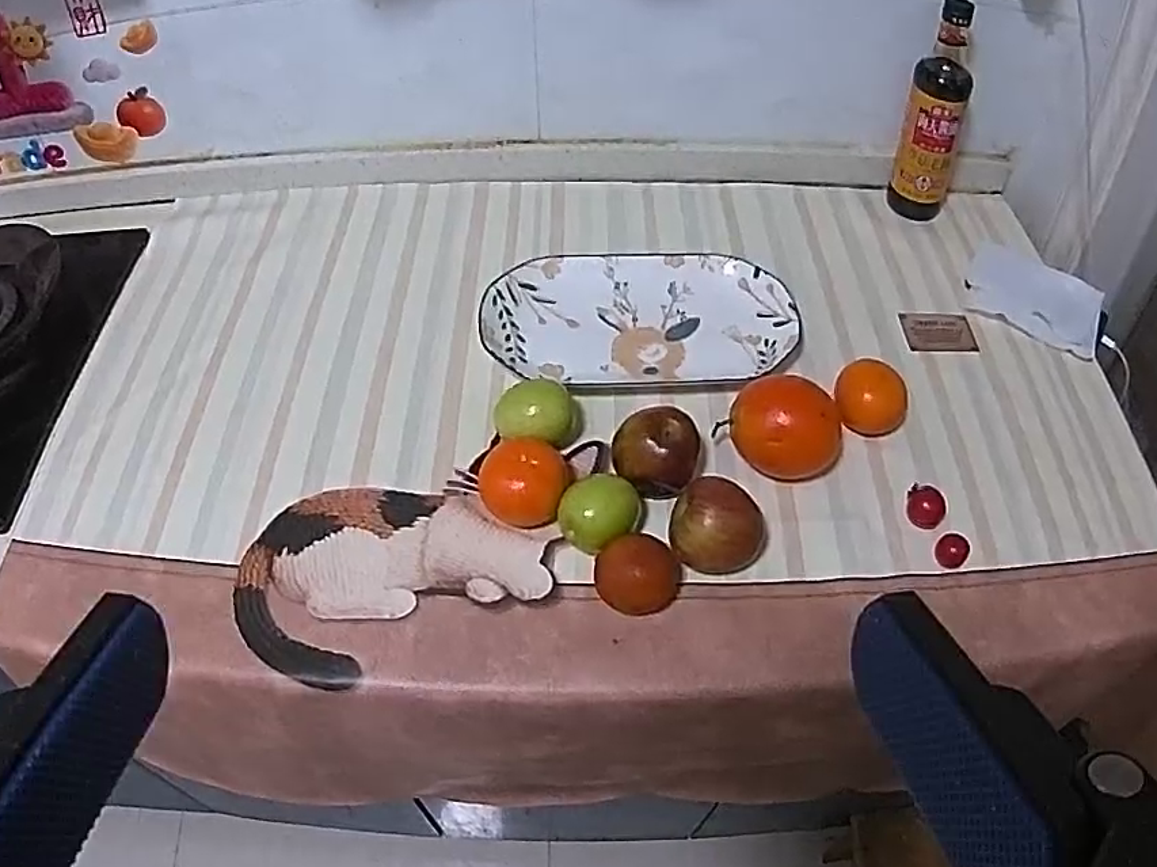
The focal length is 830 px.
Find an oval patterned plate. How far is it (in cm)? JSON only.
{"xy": [566, 318], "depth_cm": 72.6}
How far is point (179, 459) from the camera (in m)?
0.64
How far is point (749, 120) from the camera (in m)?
0.83
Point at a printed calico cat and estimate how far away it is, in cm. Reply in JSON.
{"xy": [354, 550], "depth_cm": 57.8}
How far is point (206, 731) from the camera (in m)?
0.56
